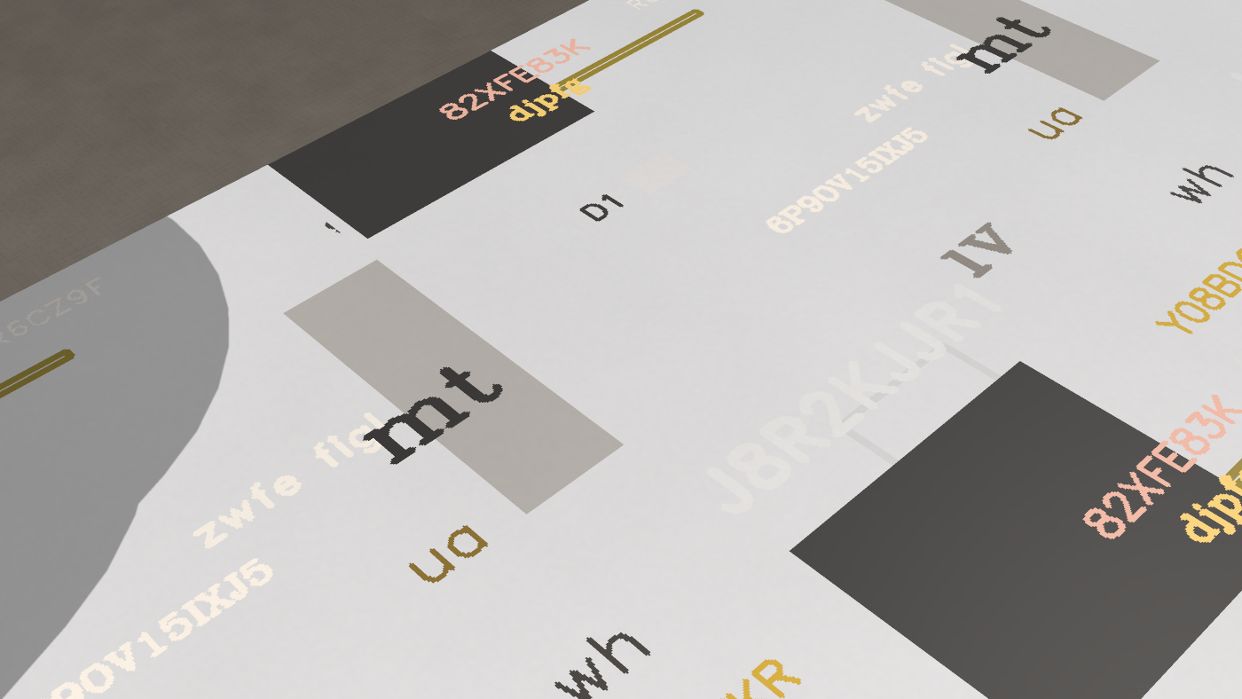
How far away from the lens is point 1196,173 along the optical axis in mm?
190

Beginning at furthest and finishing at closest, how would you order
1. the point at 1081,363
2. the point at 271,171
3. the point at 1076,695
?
the point at 271,171 → the point at 1081,363 → the point at 1076,695

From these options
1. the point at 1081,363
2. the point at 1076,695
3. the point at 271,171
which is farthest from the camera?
the point at 271,171

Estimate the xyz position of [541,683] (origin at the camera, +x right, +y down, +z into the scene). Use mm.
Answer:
(-7, 30, 138)

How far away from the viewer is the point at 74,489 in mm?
156

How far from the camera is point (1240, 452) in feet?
0.51

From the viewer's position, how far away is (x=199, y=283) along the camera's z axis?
180mm

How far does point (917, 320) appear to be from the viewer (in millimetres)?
171

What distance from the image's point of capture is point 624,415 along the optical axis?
162mm

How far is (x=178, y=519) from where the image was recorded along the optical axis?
6.02 inches

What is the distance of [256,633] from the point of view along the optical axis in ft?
0.47

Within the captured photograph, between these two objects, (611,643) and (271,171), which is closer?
(611,643)

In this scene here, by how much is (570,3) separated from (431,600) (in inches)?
70.06

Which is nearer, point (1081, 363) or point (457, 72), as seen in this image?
point (1081, 363)

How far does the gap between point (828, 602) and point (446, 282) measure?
0.203ft

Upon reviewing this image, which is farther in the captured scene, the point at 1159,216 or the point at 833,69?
the point at 833,69

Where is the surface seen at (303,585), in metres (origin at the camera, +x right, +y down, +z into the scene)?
(-0.031, 0.023, 0.146)

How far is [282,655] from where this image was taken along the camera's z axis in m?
0.14

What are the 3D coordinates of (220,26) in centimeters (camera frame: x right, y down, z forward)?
(-48.7, -39.3, 185.0)

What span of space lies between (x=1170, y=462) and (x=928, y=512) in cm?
2.6

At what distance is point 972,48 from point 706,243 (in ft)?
0.19

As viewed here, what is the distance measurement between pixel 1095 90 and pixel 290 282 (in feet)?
0.36

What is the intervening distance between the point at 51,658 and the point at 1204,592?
4.24 inches
